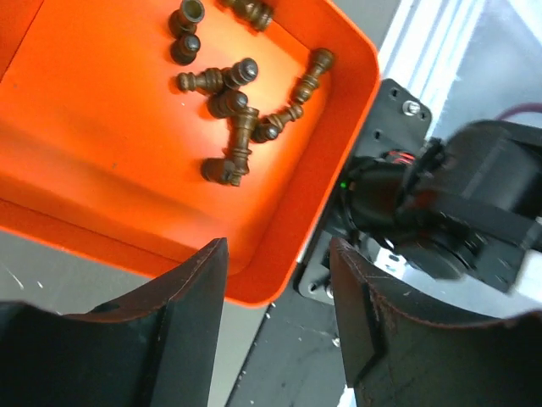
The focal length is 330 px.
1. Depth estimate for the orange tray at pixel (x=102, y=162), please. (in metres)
0.202
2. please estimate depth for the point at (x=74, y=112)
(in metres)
0.191
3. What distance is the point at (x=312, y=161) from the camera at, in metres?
0.246
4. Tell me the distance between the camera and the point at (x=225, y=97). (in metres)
0.202
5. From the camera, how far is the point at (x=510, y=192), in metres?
0.157
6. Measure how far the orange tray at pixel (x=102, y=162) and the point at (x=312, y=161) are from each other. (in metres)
0.140
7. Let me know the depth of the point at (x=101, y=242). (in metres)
0.189
